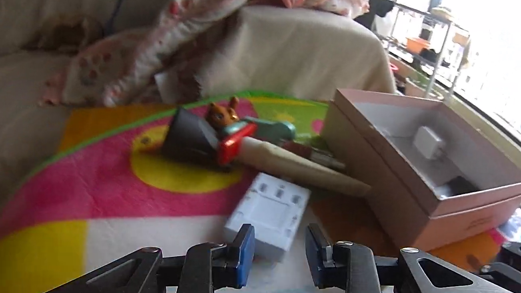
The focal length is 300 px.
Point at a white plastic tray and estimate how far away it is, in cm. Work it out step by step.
Pixel: (268, 216)
Edges: (238, 203), (298, 229)
Size in the image = sqrt((298 - 238)**2 + (229 - 203)**2) = 65 px
True size ~ 4.9 cm
Depth = focal length * true size / size in the image = 300 * 4.9 / 65 = 22.6 cm
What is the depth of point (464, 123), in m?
0.36
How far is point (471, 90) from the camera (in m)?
2.09
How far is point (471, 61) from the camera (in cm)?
193.5
